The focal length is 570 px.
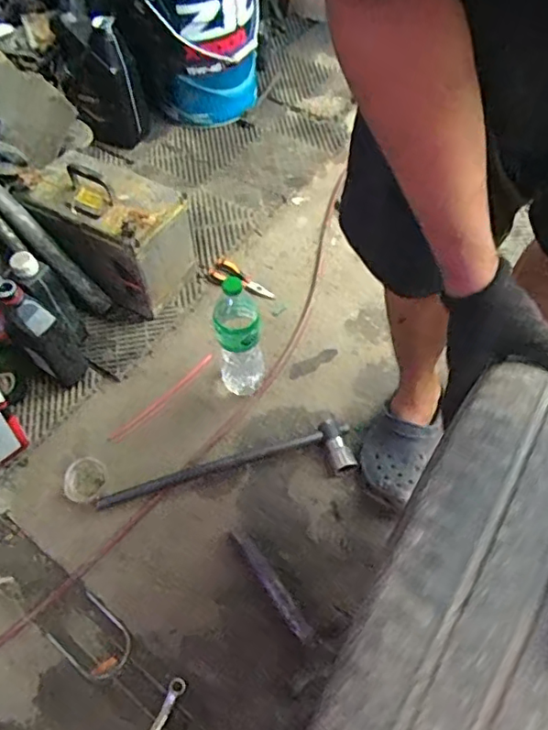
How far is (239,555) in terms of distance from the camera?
901mm

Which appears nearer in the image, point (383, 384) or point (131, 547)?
point (131, 547)

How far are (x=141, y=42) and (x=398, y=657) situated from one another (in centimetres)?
139.0

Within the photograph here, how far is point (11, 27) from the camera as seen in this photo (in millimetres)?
1286

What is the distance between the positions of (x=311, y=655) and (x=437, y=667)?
0.52 m

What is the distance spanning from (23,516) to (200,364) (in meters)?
0.41

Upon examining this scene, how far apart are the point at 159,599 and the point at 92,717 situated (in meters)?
0.18

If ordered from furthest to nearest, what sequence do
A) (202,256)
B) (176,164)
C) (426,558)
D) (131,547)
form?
(176,164)
(202,256)
(131,547)
(426,558)

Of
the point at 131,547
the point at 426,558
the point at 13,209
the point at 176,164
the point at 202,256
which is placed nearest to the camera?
the point at 426,558

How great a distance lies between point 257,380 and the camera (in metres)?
1.04

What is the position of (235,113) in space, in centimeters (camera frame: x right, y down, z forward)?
(-9.9, -61.7, 145.3)

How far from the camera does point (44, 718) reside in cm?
75.9

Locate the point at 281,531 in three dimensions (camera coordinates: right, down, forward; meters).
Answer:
(0.012, 0.274, 0.922)

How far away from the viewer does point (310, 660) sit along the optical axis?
0.79 metres

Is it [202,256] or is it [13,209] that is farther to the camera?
[202,256]

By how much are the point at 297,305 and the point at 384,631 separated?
881 millimetres

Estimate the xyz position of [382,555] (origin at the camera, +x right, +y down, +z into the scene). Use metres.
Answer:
(0.166, 0.294, 0.873)

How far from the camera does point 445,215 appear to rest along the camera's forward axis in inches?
18.39

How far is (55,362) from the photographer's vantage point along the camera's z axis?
1.01 meters

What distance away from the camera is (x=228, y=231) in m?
1.26

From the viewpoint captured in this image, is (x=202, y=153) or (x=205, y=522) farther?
(x=202, y=153)

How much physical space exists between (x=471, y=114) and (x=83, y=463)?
2.514 ft

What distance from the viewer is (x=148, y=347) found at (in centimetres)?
111.2
